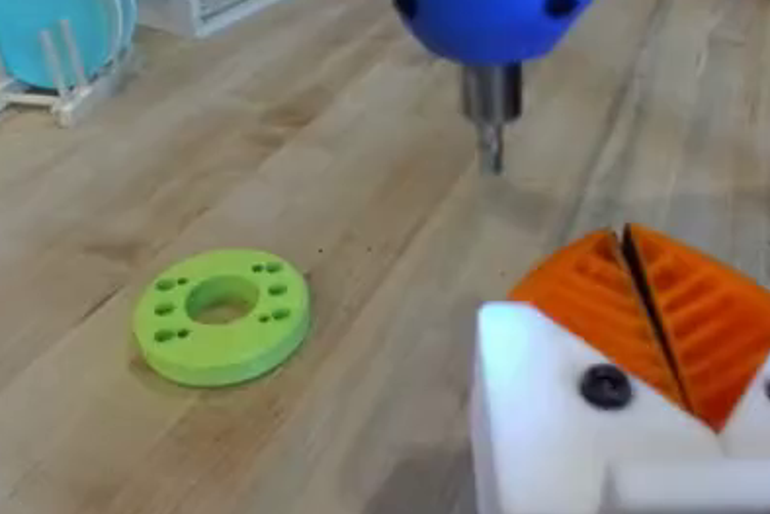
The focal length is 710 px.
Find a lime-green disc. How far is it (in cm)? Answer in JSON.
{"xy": [221, 313], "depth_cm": 39.6}
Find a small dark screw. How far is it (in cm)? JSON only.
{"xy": [604, 382], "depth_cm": 11.9}
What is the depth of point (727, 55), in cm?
71.4
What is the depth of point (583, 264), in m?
0.16
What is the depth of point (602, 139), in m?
0.57
